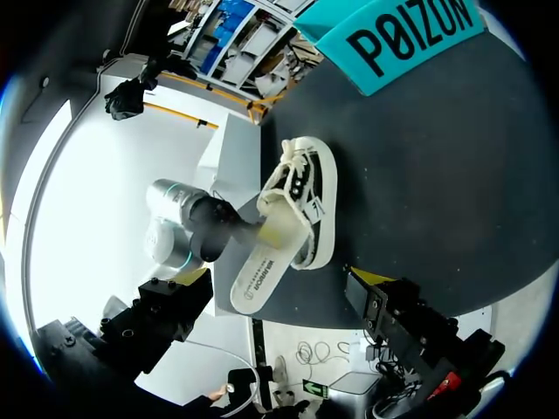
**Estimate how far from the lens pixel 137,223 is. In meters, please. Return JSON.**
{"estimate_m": 1.207}

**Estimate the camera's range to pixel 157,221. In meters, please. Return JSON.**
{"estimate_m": 0.361}

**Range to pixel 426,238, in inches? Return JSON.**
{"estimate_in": 7.1}

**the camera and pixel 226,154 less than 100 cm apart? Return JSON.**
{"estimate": true}

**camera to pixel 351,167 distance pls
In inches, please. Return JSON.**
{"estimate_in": 12.0}

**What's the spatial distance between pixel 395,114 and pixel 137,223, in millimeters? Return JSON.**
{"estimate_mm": 1726}

